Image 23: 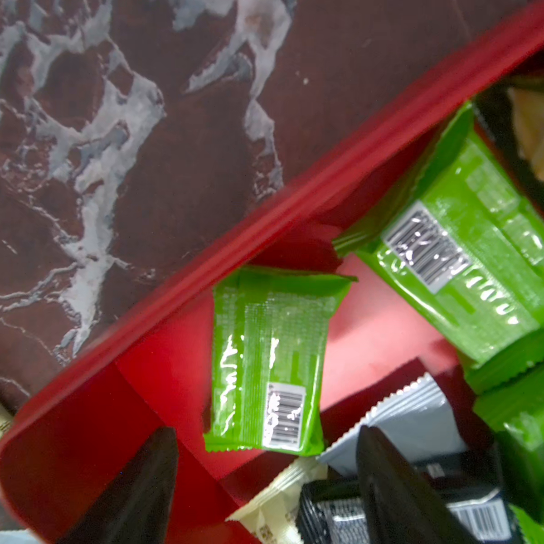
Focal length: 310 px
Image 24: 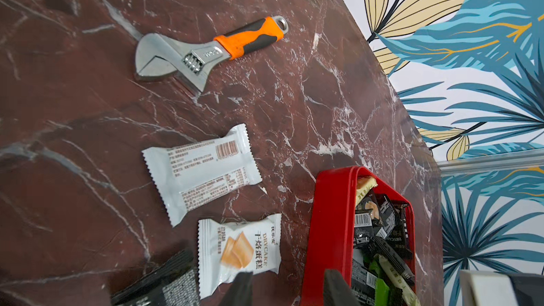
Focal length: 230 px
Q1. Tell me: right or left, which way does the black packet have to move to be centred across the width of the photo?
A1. right

